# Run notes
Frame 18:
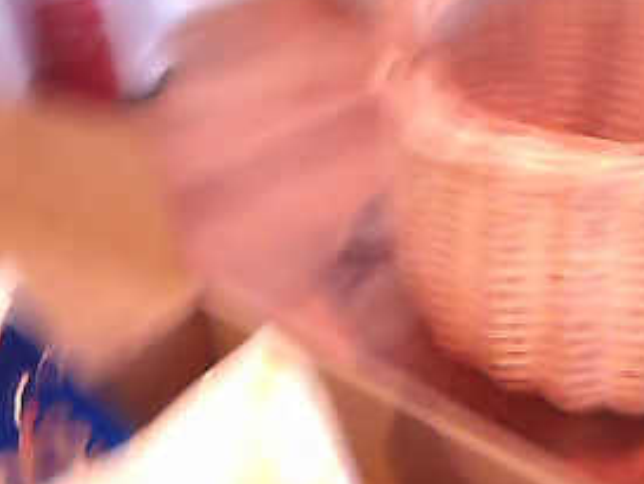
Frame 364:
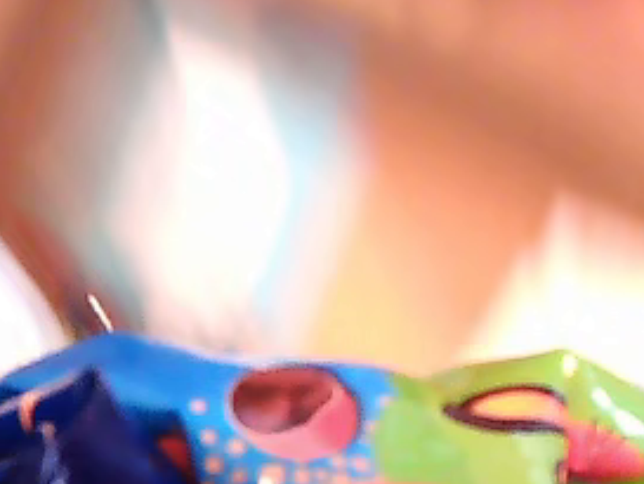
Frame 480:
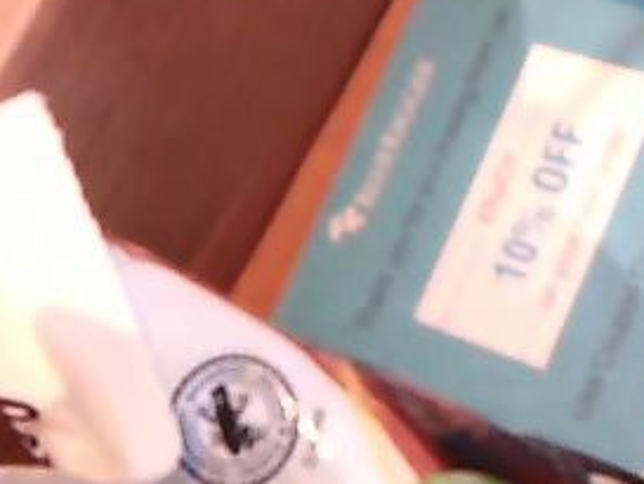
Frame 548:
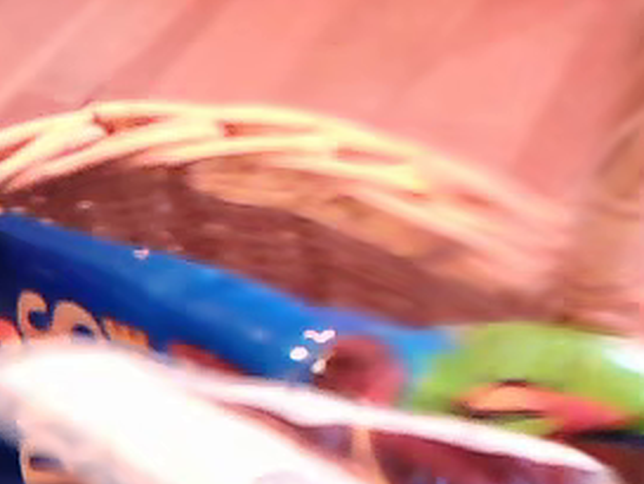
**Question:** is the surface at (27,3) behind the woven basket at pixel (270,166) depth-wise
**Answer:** yes

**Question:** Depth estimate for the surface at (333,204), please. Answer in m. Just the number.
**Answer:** 0.250

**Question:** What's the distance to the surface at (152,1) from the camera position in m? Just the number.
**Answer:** 0.489

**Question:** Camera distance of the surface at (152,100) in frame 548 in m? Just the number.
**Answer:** 0.446

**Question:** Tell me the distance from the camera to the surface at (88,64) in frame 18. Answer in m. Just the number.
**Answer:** 0.659

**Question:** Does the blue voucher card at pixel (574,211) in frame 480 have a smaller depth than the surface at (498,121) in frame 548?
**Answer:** yes

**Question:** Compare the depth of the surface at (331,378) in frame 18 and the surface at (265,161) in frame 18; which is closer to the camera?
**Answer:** surface at (331,378) in frame 18

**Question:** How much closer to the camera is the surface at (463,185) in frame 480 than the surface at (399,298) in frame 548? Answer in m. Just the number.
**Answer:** 0.093

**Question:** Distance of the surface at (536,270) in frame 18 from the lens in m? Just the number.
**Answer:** 0.379

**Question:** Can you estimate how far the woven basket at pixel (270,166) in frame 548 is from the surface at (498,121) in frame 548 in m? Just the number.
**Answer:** 0.194

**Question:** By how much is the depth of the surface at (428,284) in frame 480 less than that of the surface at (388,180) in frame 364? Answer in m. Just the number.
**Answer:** 0.059

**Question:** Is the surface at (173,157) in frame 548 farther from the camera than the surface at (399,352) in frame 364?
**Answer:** yes

